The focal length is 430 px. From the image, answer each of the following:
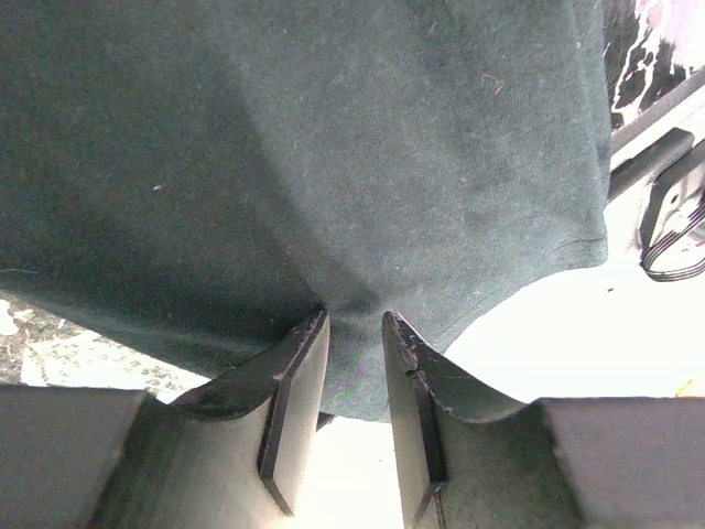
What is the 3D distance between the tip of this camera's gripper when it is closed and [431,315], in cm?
4.6

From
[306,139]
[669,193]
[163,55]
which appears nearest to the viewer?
[163,55]

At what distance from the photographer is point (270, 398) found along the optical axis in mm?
75

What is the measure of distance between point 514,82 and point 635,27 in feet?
0.198

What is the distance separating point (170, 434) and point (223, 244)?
0.074 metres

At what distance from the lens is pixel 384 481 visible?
0.833 ft

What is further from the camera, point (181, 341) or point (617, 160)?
point (617, 160)

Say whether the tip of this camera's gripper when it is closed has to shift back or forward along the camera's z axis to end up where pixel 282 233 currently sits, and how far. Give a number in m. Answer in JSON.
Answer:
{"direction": "back", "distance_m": 0.034}

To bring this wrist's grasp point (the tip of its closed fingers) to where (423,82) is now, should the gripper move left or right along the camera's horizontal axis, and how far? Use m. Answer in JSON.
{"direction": "right", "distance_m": 0.020}

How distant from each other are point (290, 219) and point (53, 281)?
0.181 ft

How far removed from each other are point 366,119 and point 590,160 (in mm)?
100

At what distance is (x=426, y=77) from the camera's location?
11.4 centimetres

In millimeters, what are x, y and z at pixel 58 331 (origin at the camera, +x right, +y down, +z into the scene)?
(-68, 15, 99)

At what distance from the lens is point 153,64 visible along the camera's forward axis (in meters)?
0.080

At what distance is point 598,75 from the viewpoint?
0.477ft

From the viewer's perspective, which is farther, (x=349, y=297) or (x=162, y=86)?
(x=349, y=297)

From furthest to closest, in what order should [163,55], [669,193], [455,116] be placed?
[669,193] > [455,116] > [163,55]

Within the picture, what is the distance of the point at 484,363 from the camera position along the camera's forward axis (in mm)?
237

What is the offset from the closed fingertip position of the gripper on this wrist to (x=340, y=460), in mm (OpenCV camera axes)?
(-5, 75, 62)

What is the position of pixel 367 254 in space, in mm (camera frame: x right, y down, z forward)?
(4, -5, 136)

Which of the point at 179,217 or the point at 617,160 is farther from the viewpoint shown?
the point at 617,160

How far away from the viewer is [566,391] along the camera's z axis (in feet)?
1.172

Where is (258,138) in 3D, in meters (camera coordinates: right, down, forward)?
(-0.022, -0.030, 0.098)

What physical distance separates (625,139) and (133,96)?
191 millimetres

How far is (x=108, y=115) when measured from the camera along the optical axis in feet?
0.269

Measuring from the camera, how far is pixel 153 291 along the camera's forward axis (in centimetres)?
10.6

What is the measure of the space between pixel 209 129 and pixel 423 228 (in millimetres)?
77
